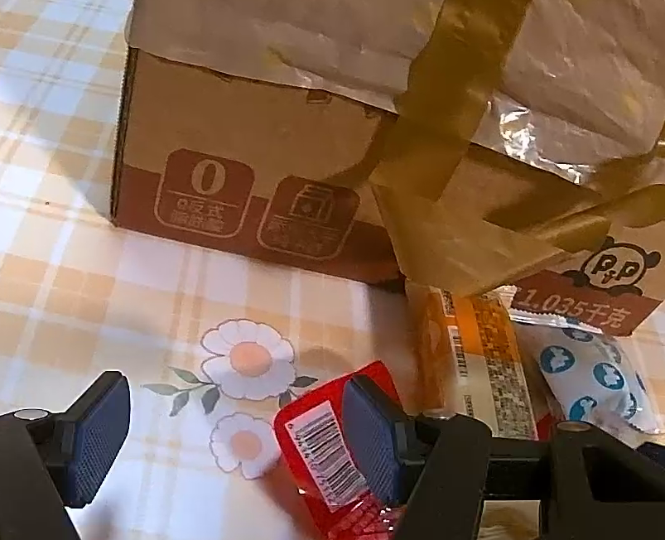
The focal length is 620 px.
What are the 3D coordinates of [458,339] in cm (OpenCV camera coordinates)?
(5.1, 2.8, 24.4)

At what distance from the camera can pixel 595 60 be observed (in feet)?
0.654

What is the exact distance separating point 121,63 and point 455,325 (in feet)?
0.819

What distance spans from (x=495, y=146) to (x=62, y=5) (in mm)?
320

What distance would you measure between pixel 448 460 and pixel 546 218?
0.182 meters

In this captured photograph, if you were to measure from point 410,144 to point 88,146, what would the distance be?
165 millimetres

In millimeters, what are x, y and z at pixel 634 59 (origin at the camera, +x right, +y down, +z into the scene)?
(114, -74, 199)

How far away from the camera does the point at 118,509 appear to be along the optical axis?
0.183 metres

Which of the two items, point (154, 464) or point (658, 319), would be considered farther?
point (658, 319)

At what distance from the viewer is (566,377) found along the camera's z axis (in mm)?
256

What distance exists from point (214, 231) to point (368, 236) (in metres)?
0.066

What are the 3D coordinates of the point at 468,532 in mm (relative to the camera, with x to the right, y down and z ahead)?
(18, 32, 71)

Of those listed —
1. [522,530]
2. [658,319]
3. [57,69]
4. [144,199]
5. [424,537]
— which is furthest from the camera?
[658,319]

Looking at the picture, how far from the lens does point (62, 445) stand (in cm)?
9.1

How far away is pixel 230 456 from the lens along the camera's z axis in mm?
211

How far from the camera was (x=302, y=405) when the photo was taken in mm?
203

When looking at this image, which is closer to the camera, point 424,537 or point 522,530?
point 424,537

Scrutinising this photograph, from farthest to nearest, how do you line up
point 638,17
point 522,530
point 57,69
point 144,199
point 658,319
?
point 658,319, point 57,69, point 144,199, point 522,530, point 638,17

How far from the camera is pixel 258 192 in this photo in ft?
0.803

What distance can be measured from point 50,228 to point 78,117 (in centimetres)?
8.4

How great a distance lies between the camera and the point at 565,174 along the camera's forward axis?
0.231 meters

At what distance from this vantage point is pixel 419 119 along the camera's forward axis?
0.709 feet

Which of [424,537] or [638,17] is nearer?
[424,537]
